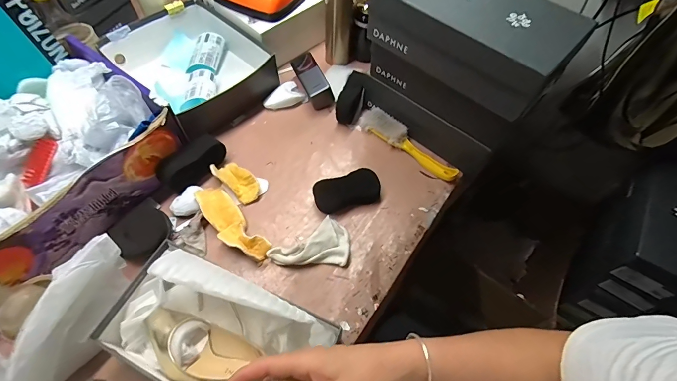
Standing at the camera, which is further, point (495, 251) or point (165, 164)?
point (495, 251)

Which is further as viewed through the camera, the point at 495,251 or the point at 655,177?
the point at 495,251

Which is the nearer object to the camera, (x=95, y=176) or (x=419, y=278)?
(x=95, y=176)

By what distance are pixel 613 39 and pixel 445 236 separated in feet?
2.657

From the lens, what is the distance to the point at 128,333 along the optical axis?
48.4 cm

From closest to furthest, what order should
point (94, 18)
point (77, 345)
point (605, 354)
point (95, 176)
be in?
point (605, 354) → point (77, 345) → point (95, 176) → point (94, 18)

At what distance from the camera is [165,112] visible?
0.566m

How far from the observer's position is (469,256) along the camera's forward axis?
1.275 m

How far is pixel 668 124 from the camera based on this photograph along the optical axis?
28.40 inches

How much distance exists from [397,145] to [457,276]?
1.479 ft

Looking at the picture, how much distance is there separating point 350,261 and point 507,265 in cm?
88.3

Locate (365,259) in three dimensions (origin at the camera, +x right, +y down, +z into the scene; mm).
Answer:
(46, 120, 591)

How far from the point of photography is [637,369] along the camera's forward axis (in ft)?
0.770

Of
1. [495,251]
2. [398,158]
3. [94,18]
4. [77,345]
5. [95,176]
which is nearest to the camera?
[77,345]

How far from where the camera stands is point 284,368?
0.306 m

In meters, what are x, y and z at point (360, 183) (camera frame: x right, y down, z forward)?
(0.041, -0.014, 0.650)

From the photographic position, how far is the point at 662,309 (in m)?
0.706

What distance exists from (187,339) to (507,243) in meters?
1.108

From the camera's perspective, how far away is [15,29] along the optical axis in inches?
22.63

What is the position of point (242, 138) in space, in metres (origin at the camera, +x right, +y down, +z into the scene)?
(-0.207, -0.112, 0.732)

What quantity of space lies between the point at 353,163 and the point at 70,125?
0.498m

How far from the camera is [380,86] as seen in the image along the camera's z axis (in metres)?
0.705

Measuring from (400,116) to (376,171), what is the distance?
5.28 inches
